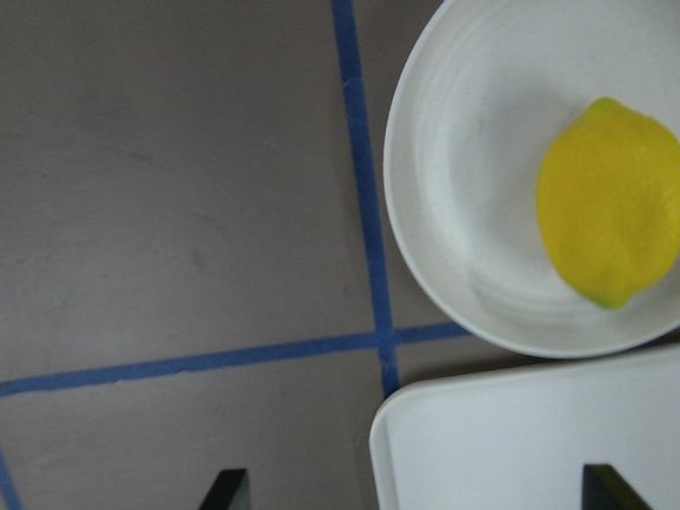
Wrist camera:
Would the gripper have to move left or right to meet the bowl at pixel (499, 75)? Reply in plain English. From what I can see, right.
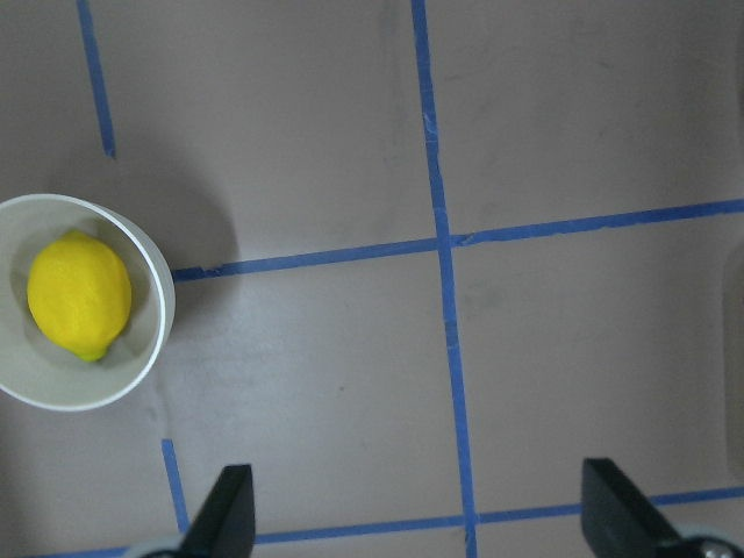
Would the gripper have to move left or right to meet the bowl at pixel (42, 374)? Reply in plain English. From what I can see, left.
